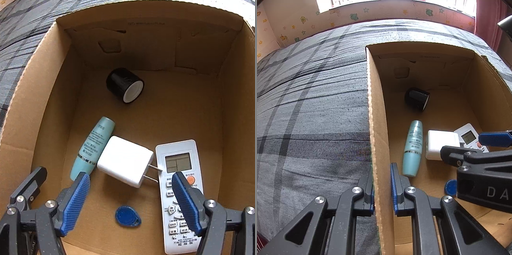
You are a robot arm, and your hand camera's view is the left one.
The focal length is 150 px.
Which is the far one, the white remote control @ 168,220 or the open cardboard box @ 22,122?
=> The white remote control
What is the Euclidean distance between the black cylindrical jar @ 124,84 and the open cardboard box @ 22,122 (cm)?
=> 12.0 cm
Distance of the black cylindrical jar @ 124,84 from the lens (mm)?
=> 167 mm
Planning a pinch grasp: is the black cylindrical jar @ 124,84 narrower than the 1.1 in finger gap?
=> No
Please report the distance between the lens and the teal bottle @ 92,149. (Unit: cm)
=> 16.4 cm
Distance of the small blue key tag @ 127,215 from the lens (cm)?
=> 15.9 cm
